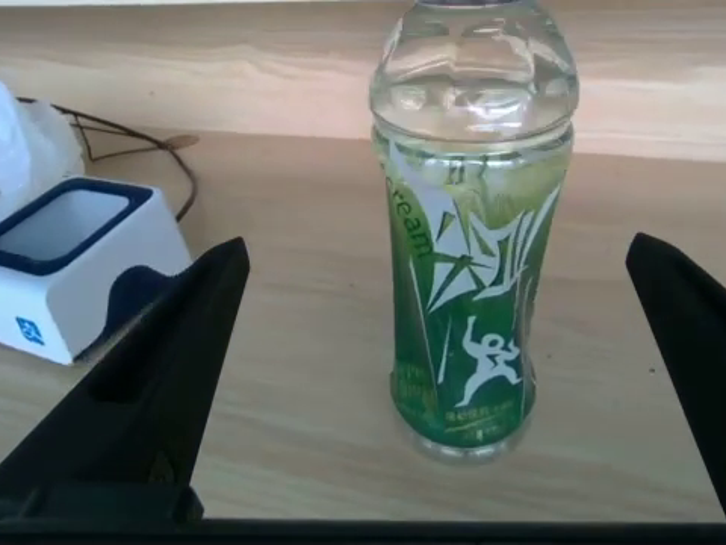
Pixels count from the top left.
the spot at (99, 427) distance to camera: 72 mm
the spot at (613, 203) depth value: 397 mm
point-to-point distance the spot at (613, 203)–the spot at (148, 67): 551 mm
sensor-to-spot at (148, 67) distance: 619 mm
